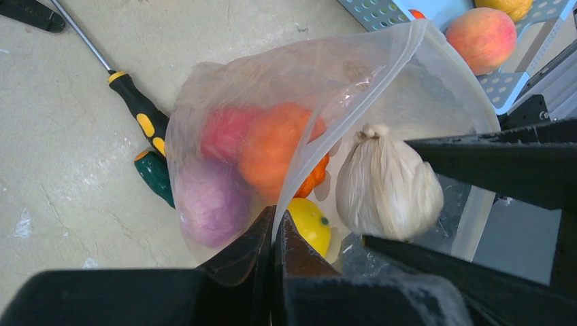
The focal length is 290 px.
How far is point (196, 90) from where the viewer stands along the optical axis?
11.67 inches

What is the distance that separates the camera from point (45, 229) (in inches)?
11.20

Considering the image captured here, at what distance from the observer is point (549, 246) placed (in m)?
0.557

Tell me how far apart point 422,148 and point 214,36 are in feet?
0.843

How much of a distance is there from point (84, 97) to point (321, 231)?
253 millimetres

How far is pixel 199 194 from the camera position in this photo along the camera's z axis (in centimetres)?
25.7

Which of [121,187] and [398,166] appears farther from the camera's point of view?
[121,187]

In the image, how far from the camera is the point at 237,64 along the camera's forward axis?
0.997 ft

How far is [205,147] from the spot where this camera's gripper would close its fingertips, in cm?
13.7

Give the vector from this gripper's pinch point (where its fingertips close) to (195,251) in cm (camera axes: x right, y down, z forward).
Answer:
(-10.2, 7.4, 18.2)

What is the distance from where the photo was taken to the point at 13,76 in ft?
0.841

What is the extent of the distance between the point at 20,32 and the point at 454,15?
0.487m

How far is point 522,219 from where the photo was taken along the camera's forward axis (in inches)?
20.30

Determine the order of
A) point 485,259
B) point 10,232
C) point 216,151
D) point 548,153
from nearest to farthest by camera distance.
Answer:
point 548,153
point 216,151
point 10,232
point 485,259

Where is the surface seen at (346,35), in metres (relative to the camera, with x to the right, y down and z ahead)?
(0.065, -0.154, 0.349)

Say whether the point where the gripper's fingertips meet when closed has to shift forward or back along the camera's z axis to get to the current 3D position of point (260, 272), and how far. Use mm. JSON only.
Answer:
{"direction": "back", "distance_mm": 73}

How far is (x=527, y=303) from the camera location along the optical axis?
81 millimetres

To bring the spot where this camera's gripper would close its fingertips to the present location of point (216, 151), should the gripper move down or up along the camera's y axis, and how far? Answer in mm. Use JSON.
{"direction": "up", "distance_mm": 36}

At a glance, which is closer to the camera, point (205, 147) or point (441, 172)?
point (441, 172)

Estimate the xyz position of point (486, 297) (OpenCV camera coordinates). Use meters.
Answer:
(0.058, 0.040, 0.087)

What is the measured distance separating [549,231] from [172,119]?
0.680 meters

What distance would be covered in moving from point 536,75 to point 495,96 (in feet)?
0.646

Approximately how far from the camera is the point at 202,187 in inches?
10.11

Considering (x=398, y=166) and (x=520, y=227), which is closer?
(x=398, y=166)

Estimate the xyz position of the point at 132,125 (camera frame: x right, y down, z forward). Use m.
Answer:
(-0.161, -0.039, 0.293)

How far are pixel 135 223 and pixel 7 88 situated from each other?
0.164m

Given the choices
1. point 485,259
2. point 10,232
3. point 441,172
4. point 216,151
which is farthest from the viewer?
point 485,259
